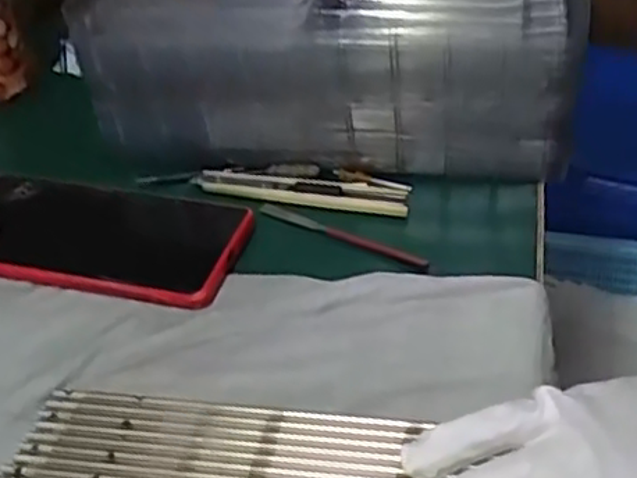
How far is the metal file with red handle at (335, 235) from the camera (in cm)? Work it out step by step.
Edges: (260, 206), (429, 267)
Actual span ≈ 10.1 cm
Span in pixels = sqrt((429 - 260)^2 + (267 - 206)^2) = 180 px
Focal length ≈ 820 px
Depth = focal length * actual span / span in pixels = 820 * 10.1 / 180 = 46.0 cm
